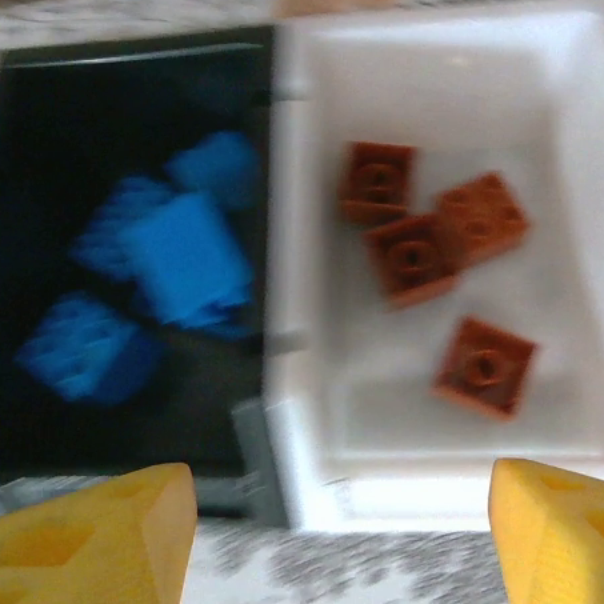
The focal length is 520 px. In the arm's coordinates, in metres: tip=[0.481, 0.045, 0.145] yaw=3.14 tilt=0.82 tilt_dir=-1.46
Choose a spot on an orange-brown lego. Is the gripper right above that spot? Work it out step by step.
Orange-brown lego: at (484, 370)
Where the gripper would land: (370, 489)
Gap right in the picture ≈ 0.044 m
Gap up in the picture ≈ 0.043 m
Picture right, in the arm's axes = (cos(yaw), sin(yaw)) = (cos(3.14), sin(3.14)) = (-1.000, 0.002)
Picture up, in the arm's axes = (-sin(yaw), cos(yaw)) = (-0.002, -1.000)
Move = gap right · picture right + gap up · picture up = 0.044 · (-1.000, 0.002) + 0.043 · (-0.002, -1.000) = (-0.044, -0.043) m
Target = tip + move = (0.481, 0.045) + (-0.044, -0.043) = (0.437, 0.002) m
Distance to move = √((-0.044)² + (-0.043)²) = 0.062 m
Lined up (within 0.02 m)? 0.062 ≥ 0.02, so no
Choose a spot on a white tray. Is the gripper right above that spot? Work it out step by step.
White tray: at (520, 90)
Where the gripper would land: (370, 489)
Gap right in the picture ≈ 0.069 m
Gap up in the picture ≈ 0.154 m
Picture right, in the arm's axes = (cos(yaw), sin(yaw)) = (cos(3.14), sin(3.14)) = (-1.000, 0.002)
Picture up, in the arm's axes = (-sin(yaw), cos(yaw)) = (-0.002, -1.000)
Move = gap right · picture right + gap up · picture up = 0.069 · (-1.000, 0.002) + 0.154 · (-0.002, -1.000) = (-0.069, -0.154) m
Target = tip + move = (0.481, 0.045) + (-0.069, -0.154) = (0.412, -0.109) m
Distance to move = √((-0.069)² + (-0.154)²) = 0.169 m
Lined up (within 0.02 m)? 0.169 ≥ 0.02, so no
